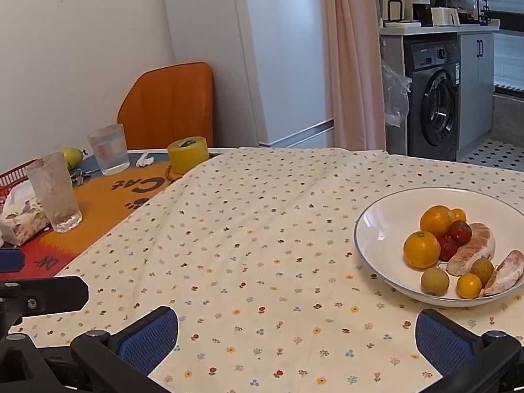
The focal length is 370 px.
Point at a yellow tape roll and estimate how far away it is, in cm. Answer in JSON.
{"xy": [188, 152], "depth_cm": 69.2}
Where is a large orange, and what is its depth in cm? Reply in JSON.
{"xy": [421, 246], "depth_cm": 36.6}
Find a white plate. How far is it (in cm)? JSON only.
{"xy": [382, 231], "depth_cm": 42.1}
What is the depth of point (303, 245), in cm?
45.0
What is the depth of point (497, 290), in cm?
29.9
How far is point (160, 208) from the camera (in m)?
0.565
